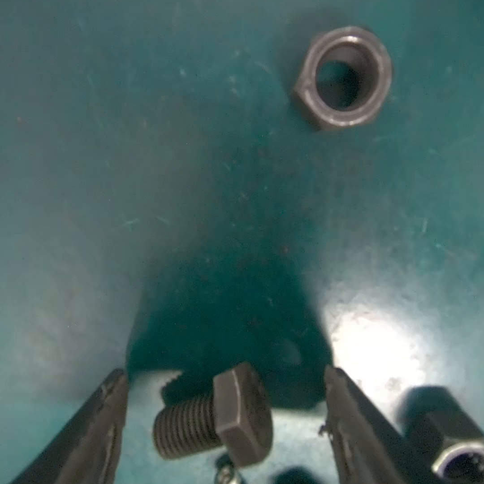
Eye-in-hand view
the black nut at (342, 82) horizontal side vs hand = right
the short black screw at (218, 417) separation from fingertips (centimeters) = 1.6
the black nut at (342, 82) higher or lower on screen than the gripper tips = higher
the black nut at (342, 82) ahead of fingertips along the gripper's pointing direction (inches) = 1.0
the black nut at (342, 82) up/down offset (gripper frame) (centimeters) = up: 8.2
